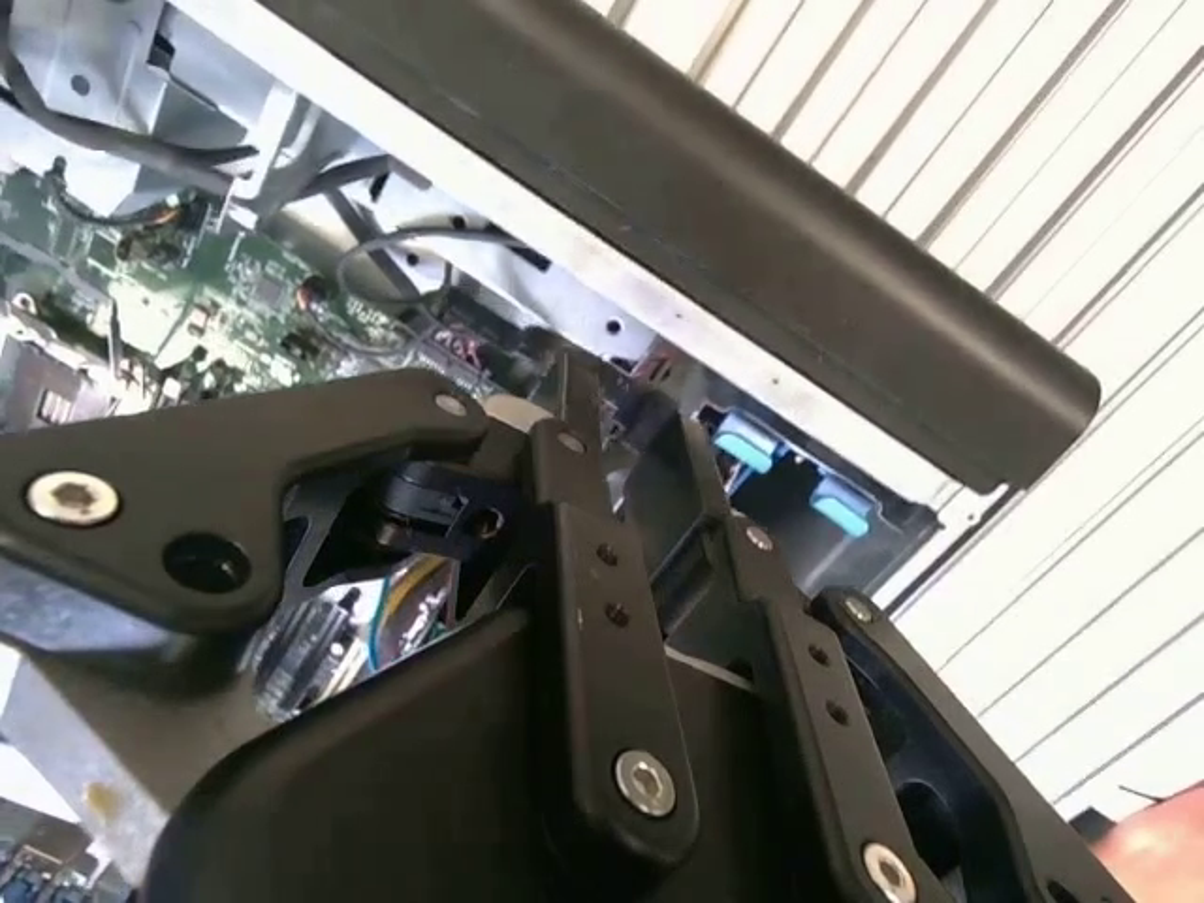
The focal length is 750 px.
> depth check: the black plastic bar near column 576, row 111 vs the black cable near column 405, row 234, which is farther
the black cable
